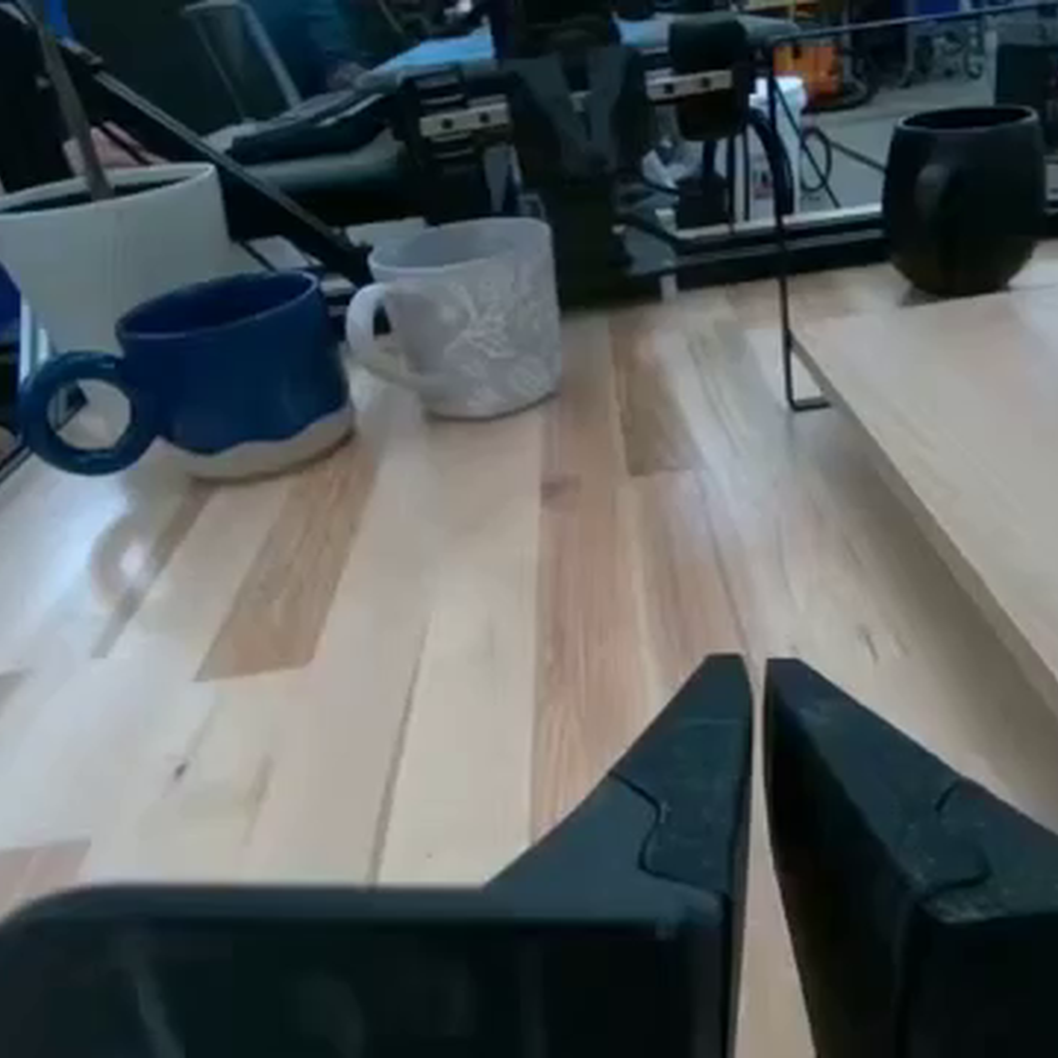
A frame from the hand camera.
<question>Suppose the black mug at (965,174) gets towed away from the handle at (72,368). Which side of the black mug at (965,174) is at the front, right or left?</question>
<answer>right</answer>
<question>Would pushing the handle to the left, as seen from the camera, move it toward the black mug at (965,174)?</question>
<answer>no</answer>
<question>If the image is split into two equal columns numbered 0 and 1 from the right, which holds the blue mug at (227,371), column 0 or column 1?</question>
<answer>column 1</answer>
